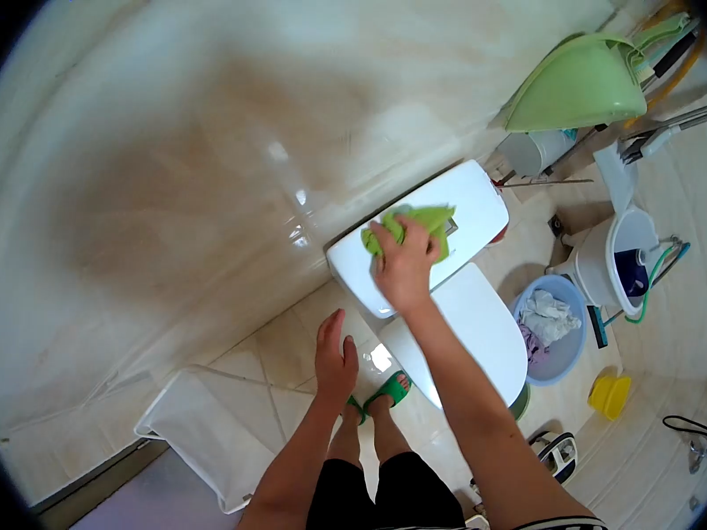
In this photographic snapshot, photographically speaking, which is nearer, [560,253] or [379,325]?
[379,325]

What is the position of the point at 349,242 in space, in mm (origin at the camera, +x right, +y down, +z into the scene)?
(-6, -36, 441)

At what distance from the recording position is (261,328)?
103.1 cm

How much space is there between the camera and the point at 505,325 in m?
0.661

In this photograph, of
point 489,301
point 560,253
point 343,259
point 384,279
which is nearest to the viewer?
point 384,279

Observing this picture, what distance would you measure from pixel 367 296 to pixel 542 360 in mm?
1125

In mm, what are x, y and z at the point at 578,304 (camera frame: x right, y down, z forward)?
(1086, 190, 972)

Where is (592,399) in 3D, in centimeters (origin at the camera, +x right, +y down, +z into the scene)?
(156.9, 90.0, 109.3)

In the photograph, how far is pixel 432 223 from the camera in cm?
41.9

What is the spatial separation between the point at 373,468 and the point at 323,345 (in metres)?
0.551

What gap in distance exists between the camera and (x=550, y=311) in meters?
0.965

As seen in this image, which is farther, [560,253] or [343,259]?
[560,253]

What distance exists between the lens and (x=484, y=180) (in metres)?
0.466

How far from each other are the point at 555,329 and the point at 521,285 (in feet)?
0.937

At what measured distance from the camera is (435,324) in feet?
1.208

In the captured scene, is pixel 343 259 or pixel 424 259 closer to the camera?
pixel 424 259

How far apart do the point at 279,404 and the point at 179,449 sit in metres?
0.475

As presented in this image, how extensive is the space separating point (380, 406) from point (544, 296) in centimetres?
91.2

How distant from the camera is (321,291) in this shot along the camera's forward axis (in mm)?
1073

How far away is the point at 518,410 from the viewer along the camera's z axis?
3.527 ft

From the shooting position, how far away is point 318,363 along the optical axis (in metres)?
0.397

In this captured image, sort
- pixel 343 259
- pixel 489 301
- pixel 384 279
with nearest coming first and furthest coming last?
pixel 384 279 < pixel 343 259 < pixel 489 301

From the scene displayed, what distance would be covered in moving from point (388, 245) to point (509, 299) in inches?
40.26
